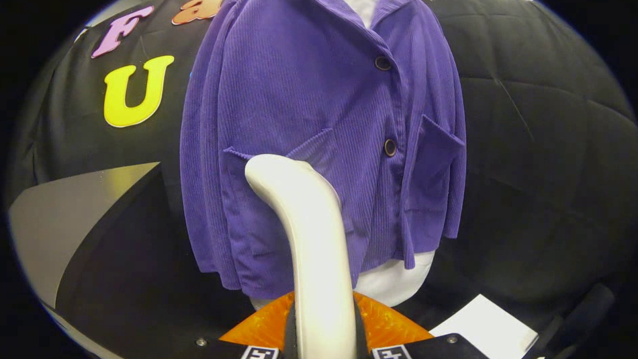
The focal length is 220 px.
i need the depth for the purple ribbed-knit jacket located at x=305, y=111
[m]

About 0.230 metres from the camera.

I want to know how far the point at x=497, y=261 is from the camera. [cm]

The camera is 50.3 centimetres from the point at x=497, y=261.

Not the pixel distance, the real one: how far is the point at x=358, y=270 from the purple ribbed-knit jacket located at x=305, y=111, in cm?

I'd say 22.7 centimetres.

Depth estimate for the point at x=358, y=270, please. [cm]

Looks like 25.3 centimetres.

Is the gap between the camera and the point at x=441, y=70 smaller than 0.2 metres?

no

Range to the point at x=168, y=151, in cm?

Roughly 64.7 centimetres from the viewpoint.

